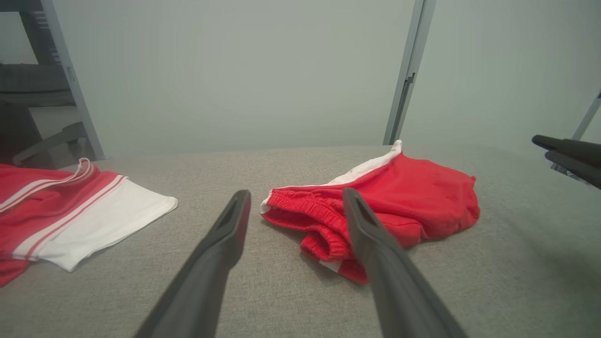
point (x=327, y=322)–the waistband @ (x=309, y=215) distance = 8.7 cm.
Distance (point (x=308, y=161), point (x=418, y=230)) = 23.2 cm.
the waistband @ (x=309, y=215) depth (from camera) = 22.0 cm.
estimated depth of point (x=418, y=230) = 22.7 cm.
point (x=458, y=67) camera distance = 79.5 cm.
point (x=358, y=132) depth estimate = 83.2 cm.
